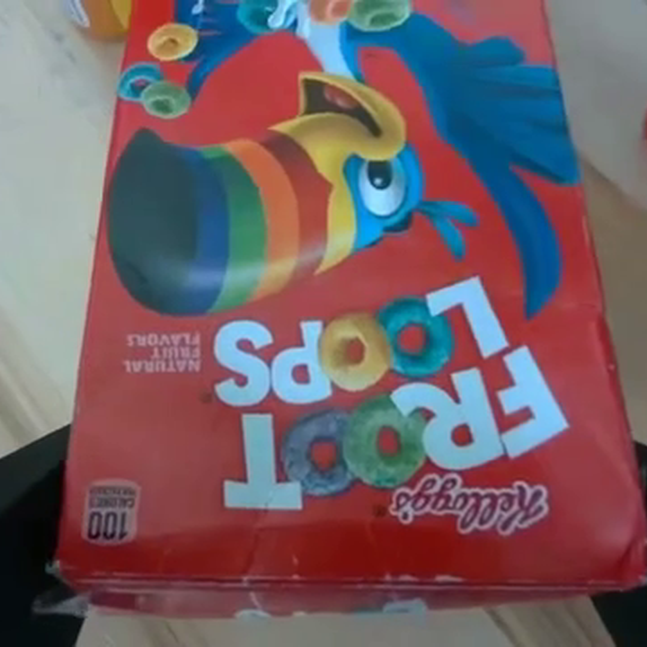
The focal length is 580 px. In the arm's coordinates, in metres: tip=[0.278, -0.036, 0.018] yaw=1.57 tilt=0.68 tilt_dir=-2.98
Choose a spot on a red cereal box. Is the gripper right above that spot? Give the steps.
Red cereal box: at (353, 455)
Going straight down, the gripper lands at: (333, 431)
Gap right in the picture ≈ 0.004 m
Gap up in the picture ≈ -0.009 m
Picture right, in the arm's axes = (cos(yaw), sin(yaw)) = (cos(1.57), sin(1.57)) = (0.001, 1.000)
Picture up, in the arm's axes = (-sin(yaw), cos(yaw)) = (-1.000, 0.001)
Move = gap right * picture right + gap up * picture up = 0.004 * (0.001, 1.000) + (-0.009) * (-1.000, 0.001) = (0.009, 0.004) m
New position = tip + move = (0.278, -0.036) + (0.009, 0.004) = (0.287, -0.032) m
Distance to move = sqrt(0.009^2 + 0.004^2) = 0.010 m
Lined up (within 0.02 m)? 0.010 < 0.02, so yes
